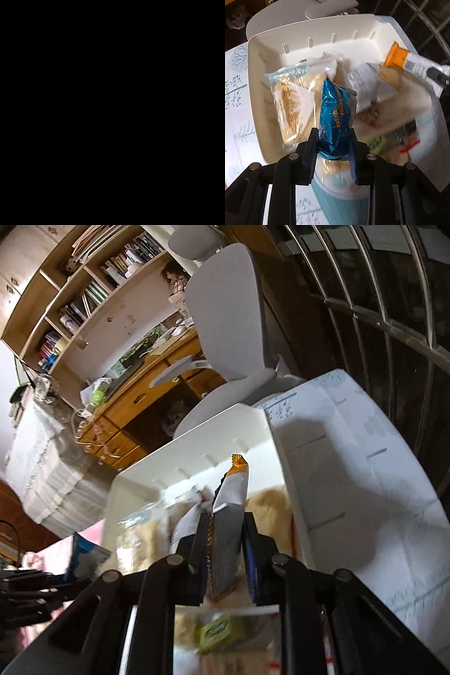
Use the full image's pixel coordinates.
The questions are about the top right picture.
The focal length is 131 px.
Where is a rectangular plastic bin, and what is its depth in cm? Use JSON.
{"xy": [310, 32], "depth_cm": 25.6}
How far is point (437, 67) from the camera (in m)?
0.142
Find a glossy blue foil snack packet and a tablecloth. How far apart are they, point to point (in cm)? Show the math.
Glossy blue foil snack packet: pixel (336, 117), depth ~ 9.7 cm
Tablecloth: pixel (227, 87), depth ~ 26.0 cm
Difference across the image ~ 27.4 cm
Depth difference = 26.0 - 9.7 = 16.3 cm
Distance = sqrt(difference across the image**2 + depth difference**2) = sqrt(27.4**2 + 16.3**2) = 31.9 cm
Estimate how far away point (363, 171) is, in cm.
6.6
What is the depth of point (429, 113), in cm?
29.8
